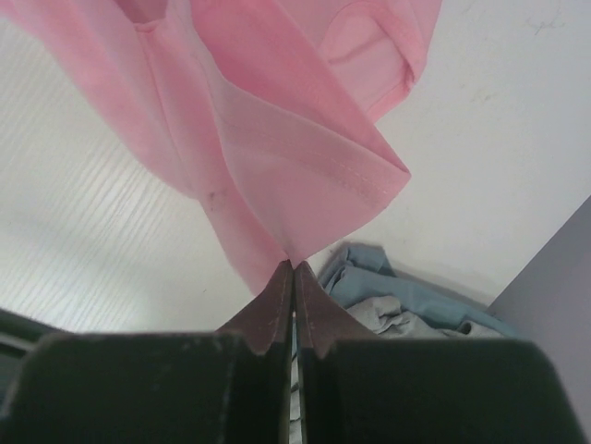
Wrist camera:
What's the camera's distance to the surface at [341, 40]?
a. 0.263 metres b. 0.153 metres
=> a
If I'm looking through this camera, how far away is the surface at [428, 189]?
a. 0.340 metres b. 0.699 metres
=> a
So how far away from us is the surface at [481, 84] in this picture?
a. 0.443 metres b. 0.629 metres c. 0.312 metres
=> c
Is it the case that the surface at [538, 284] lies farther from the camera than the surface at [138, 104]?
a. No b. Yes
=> b
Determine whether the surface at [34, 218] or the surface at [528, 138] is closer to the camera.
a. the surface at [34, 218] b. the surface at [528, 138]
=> a
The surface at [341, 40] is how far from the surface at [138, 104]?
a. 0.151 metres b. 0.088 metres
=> a
